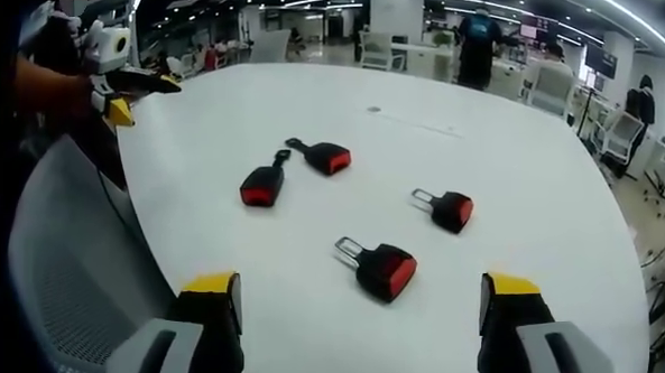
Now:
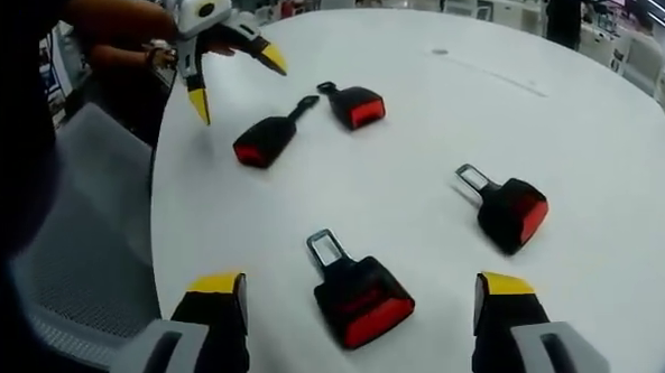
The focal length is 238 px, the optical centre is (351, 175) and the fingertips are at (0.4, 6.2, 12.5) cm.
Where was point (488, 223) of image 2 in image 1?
[438, 219]
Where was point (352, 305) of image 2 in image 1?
[386, 268]
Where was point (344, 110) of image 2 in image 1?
[322, 160]
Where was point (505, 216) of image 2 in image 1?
[448, 213]
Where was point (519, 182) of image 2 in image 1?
[452, 193]
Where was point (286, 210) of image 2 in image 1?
[302, 233]
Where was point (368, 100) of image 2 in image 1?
[340, 152]
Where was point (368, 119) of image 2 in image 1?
[340, 166]
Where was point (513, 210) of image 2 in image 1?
[452, 208]
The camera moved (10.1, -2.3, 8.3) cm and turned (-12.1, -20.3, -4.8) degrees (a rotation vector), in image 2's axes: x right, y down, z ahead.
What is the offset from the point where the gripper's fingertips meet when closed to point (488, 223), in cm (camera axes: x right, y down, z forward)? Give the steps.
Same point in image 1: (438, 219)
Lens distortion: too large to triangulate
Depth ≈ 15.7 cm
Right of the camera ≈ 10.4 cm
Down from the camera ≈ 3.7 cm
Offset = (right, down, depth) - fingertips = (10.4, 3.7, 15.7) - (0.4, 6.2, 12.5) = (10.0, -2.5, 3.2) cm
Is that point where the fingertips would close? no
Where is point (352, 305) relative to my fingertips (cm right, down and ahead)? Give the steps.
Same point in image 1: (386, 268)
Lens distortion: noticeable, but triangulation still works here
With the camera's turn undone = (386, 268) rotated by (12.1, 20.3, 4.8) degrees = (469, 227)
Shift in x = 469 - 352 = 117 px
Pixels from centre = 469 - 351 = 118 px
Depth = (focal length · move right - pixels from centre · move ahead) / shift = (238 · 10.1 - 118 · 8.3) / 117 = (2403.8 - 979.4) / 117 = 1424.4 / 117 = 12.2 cm
Right of the camera ≈ 0.1 cm
Down from the camera ≈ 7.5 cm
Offset = (right, down, depth) - fingertips = (0.1, 7.5, 12.2) - (0.4, 6.2, 12.5) = (-0.3, 1.3, -0.3) cm
Is that point where the fingertips would close? maybe
